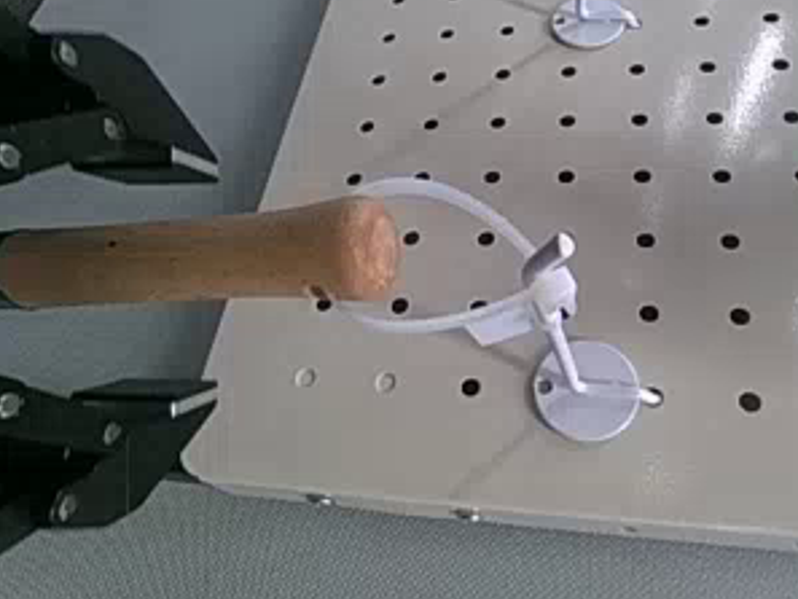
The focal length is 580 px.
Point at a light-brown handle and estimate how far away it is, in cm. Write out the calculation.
Position in the image: (318, 248)
Edges: (196, 222), (198, 300)
Span in pixels = √((198 - 196)² + (300 - 222)²) = 78 px
Real span ≈ 1.5 cm
Depth = focal length · real span / span in pixels = 580 · 1.5 / 78 = 11.2 cm
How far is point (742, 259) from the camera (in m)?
0.200
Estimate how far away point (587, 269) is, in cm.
20.7
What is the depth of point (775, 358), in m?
0.183
